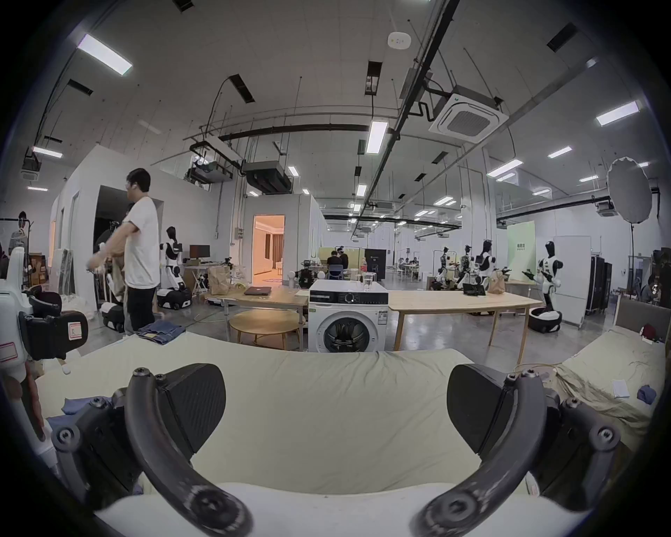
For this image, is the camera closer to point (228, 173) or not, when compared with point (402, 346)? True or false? False.
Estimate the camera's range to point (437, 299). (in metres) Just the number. 1.60
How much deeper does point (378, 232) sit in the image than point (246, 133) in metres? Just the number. 4.83
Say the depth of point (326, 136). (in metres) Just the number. 5.73
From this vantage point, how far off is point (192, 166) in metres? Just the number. 4.26
